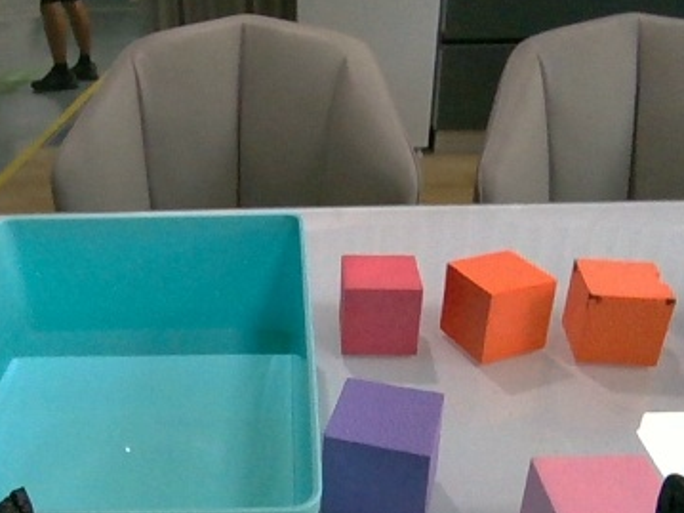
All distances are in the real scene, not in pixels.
The spot at pixel (265, 126) lies at a distance from the spot at pixel (395, 336) of about 58.3 cm.
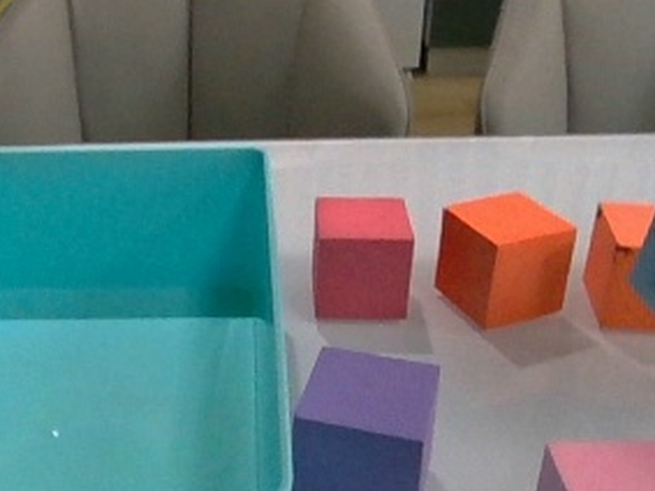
The spot at pixel (489, 290) lies at a distance from the spot at pixel (188, 130) of about 63.1 cm.
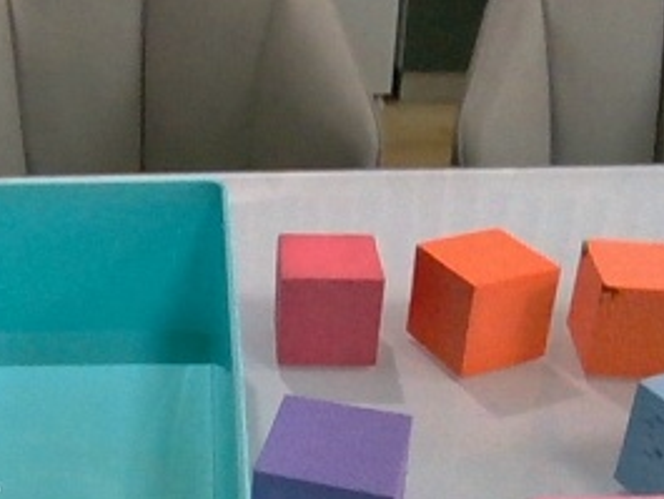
The spot at pixel (622, 1) lies at a distance from the spot at pixel (575, 425) of about 70.6 cm.
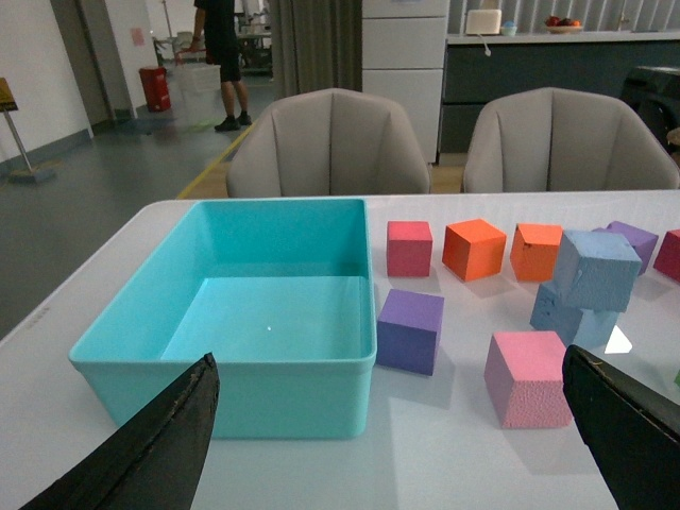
The spot at pixel (517, 428) lies at a distance from the spot at pixel (32, 381) of about 49.5 cm.
